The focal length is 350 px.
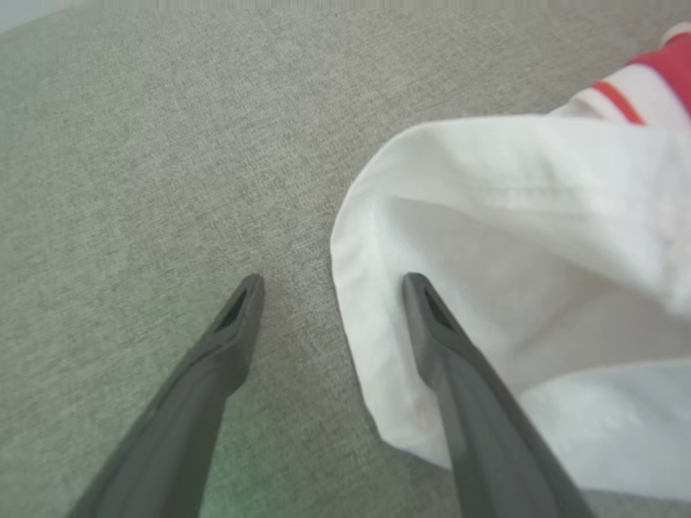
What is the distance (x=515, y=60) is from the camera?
0.125 metres

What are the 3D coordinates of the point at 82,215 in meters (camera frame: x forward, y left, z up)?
(0.108, 0.086, 0.014)

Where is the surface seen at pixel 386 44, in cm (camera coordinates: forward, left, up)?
(13.2, -1.6, 8.2)

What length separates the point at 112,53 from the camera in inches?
5.76

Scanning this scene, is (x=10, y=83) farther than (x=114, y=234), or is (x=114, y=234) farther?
(x=10, y=83)

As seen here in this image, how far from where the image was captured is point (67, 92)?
0.136 metres

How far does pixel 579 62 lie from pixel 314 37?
0.326 ft

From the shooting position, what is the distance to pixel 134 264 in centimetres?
10.1

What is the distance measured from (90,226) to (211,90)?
66 millimetres

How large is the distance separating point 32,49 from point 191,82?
0.361 ft

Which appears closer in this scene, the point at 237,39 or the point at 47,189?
the point at 47,189

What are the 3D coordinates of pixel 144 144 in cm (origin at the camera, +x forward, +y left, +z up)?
(11.9, 7.2, 4.1)

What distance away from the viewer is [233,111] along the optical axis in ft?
0.402

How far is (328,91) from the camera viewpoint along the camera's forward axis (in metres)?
0.124

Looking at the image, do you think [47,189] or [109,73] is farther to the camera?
[109,73]

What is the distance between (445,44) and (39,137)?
0.160m

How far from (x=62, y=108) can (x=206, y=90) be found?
6.3 centimetres

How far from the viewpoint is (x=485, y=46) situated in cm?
12.8

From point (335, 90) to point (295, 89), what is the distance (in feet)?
0.048

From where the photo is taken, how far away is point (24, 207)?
11.1 centimetres

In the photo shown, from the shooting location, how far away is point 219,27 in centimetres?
14.7
